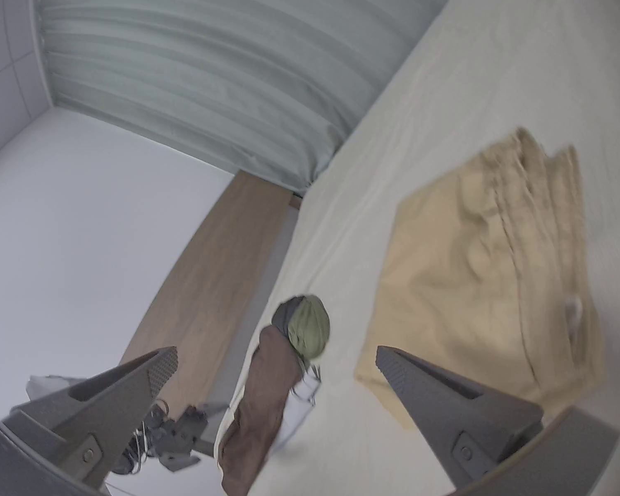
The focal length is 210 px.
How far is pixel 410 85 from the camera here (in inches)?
20.79

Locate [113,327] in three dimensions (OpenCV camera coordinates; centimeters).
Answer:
(-84.1, 35.9, 66.6)

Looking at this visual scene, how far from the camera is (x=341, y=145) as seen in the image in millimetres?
1077

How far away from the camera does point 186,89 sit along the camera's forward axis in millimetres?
903

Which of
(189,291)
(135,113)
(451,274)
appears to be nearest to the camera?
(451,274)

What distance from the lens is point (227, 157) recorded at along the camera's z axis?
4.059 feet

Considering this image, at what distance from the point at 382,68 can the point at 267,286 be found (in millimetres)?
1139

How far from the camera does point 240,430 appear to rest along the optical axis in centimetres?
41.4

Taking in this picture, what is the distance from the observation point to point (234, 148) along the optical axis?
1219 millimetres

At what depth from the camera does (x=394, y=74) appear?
2.474 feet

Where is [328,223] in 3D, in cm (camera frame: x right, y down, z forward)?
(6.1, -7.9, 70.3)

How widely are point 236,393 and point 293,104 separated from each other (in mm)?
1286

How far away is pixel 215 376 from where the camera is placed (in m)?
0.755

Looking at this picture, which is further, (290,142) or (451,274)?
(290,142)

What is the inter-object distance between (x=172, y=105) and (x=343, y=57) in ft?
3.315

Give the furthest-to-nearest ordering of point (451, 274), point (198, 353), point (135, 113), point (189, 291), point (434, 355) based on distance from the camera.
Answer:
point (135, 113), point (189, 291), point (198, 353), point (451, 274), point (434, 355)

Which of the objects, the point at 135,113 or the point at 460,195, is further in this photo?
the point at 135,113

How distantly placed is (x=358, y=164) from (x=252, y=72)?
71.8 cm

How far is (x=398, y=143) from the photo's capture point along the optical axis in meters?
0.475

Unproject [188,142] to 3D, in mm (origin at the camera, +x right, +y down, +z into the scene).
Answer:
(-767, -688, 1153)

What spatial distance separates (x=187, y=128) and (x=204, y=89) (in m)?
0.307

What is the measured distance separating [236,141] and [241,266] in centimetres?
76.1
